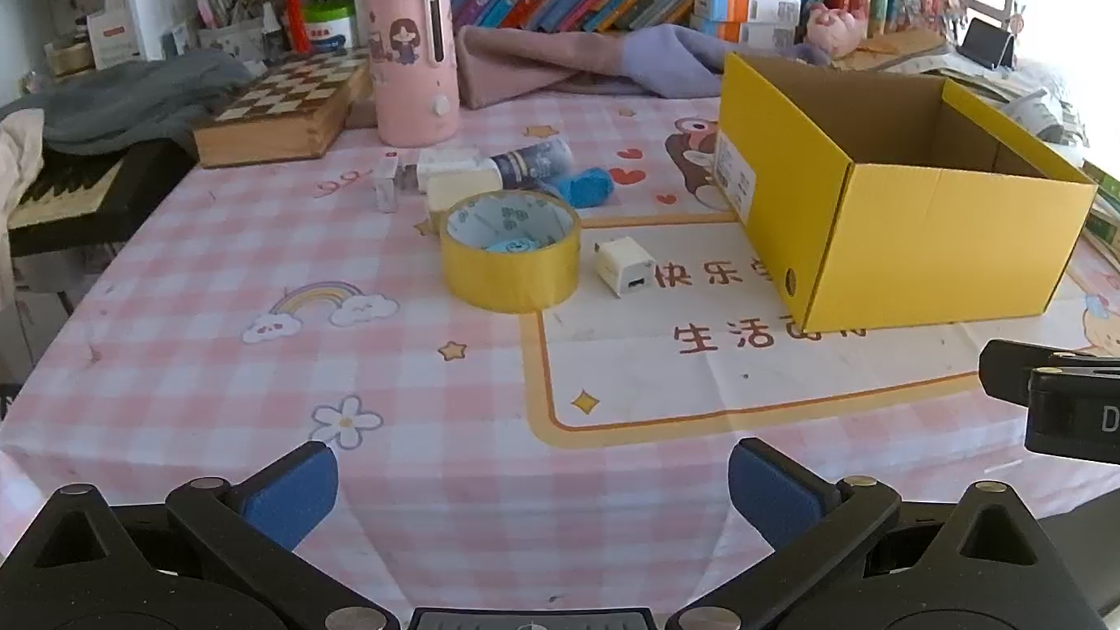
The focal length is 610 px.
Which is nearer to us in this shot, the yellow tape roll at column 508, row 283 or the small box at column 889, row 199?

the small box

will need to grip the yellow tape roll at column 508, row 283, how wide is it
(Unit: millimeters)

~84 mm

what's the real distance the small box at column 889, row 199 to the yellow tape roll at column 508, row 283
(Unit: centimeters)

~22.6 cm

